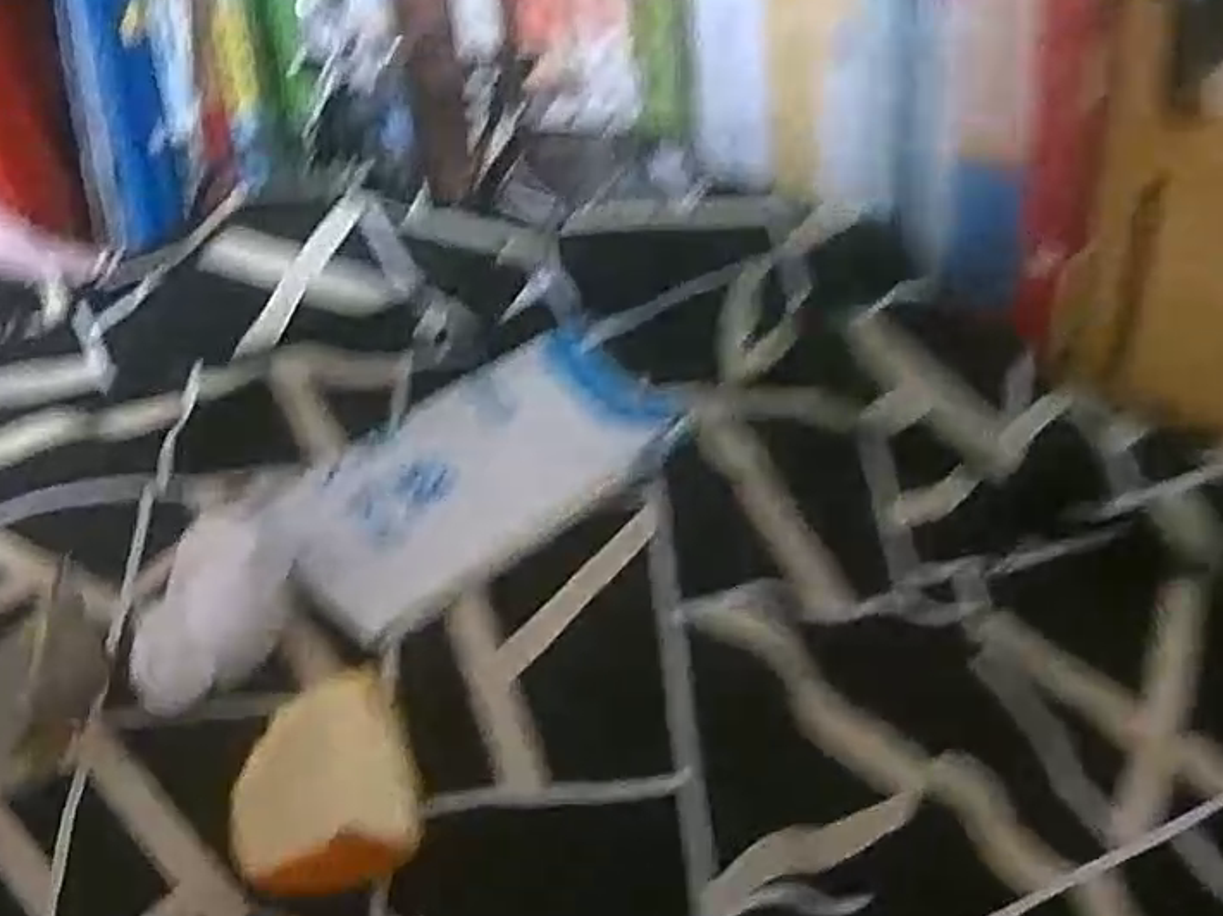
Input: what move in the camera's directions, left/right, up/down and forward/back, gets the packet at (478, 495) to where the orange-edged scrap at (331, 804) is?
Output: 3.1 cm to the left, 7.5 cm down and 8.0 cm back
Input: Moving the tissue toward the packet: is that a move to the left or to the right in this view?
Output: Right
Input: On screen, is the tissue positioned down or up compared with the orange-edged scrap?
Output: Up
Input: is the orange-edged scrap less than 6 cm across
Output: Yes
